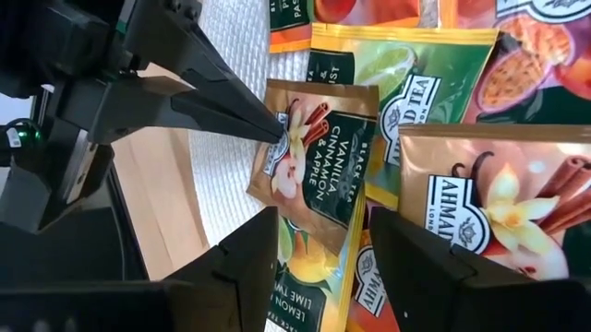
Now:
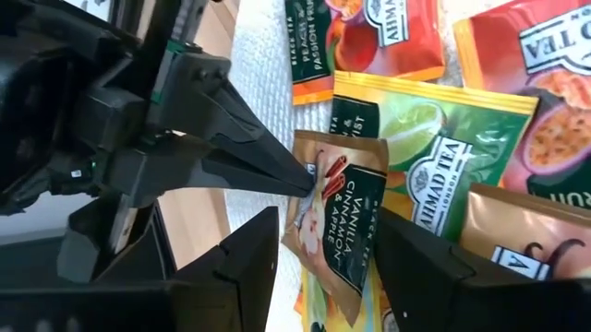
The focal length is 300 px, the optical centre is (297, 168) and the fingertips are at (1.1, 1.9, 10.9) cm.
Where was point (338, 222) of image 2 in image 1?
[321, 165]
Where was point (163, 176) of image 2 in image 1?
[128, 112]
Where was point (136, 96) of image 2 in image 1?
[99, 19]
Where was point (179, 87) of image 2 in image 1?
[149, 13]
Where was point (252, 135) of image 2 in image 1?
[225, 75]
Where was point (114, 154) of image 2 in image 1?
[72, 82]
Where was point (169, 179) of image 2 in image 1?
[134, 115]
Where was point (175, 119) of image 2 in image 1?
[144, 49]
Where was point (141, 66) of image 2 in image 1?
out of view
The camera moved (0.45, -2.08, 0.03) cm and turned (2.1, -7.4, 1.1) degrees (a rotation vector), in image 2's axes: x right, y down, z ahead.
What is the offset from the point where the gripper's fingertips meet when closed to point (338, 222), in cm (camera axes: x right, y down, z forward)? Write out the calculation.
Match in image 1: (321, 165)
Lens distortion: small
With the camera's turn undone = (321, 165) rotated by (-2.1, 7.4, -1.1) degrees = (361, 175)
Shift in y = 175 − 222 = -47 px
Pixels from centre = 175 − 168 = 7 px
Depth = (focal length × move down − pixels from centre × move ahead) ÷ shift = (300 × (-2.08) − 7 × 0.03) ÷ (-47) = (-624 − 0.21) ÷ (-47) = -624.21 ÷ (-47) = 13.3 cm
Right of the camera = (x − centre x) × depth ÷ focal length = (338 − 297) × 13.3 ÷ 300 = 1.8 cm
Down from the camera = (y − centre y) × depth ÷ focal length = (222 − 168) × 13.3 ÷ 300 = 2.4 cm
From the fingertips = (right, down, depth) − fingertips = (1.8, 2.4, 13.3) − (1.1, 1.9, 10.9) = (0.7, 0.5, 2.4) cm
Between the fingers? no
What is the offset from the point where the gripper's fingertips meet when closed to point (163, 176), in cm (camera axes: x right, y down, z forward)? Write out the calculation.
Match in image 1: (128, 112)
Lens distortion: small
With the camera's turn undone = (128, 112) rotated by (-2.1, 7.4, -1.1) degrees = (176, 129)
Shift in y = 129 − 176 = -47 px
Pixels from centre = 129 − 168 = -39 px
Depth = (focal length × move down − pixels from centre × move ahead) ÷ shift = (300 × (-2.08) − (-39) × 0.03) ÷ (-47) = (-624 − (-1.17)) ÷ (-47) = -622.83 ÷ (-47) = 13.3 cm
Right of the camera = (x − centre x) × depth ÷ focal length = (163 − 297) × 13.3 ÷ 300 = -5.9 cm
Down from the camera = (y − centre y) × depth ÷ focal length = (176 − 168) × 13.3 ÷ 300 = 0.4 cm
From the fingertips = (right, down, depth) − fingertips = (-5.9, 0.4, 13.3) − (1.1, 1.9, 10.9) = (-7.0, -1.5, 2.4) cm
Between the fingers? no
